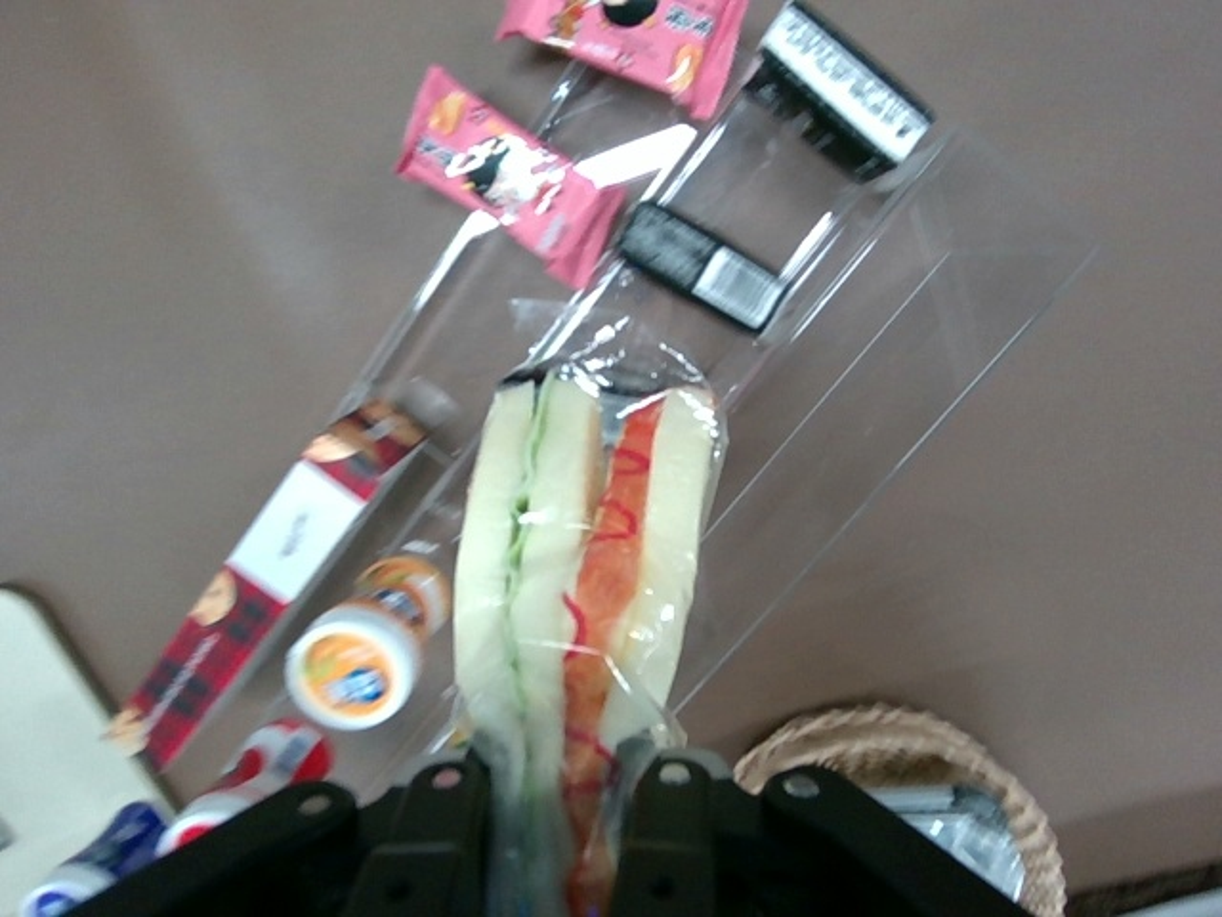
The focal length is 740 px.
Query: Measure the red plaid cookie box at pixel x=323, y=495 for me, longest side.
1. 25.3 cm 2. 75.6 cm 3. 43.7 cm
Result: 1
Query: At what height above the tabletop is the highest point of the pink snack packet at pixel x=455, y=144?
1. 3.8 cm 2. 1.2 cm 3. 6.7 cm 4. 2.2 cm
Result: 3
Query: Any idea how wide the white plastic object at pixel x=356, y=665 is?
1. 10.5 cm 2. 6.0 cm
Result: 2
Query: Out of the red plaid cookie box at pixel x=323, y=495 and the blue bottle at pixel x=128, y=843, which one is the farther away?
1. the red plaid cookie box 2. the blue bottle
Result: 2
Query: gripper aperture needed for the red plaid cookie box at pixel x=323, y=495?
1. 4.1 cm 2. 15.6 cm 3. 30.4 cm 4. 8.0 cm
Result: 1
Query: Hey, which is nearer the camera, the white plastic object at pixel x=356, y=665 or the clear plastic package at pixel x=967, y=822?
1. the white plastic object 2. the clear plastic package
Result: 1
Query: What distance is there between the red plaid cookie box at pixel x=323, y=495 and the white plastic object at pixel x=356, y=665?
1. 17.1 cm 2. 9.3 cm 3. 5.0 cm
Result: 2
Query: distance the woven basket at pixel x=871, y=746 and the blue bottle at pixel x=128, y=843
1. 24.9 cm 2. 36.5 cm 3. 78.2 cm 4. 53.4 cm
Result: 4
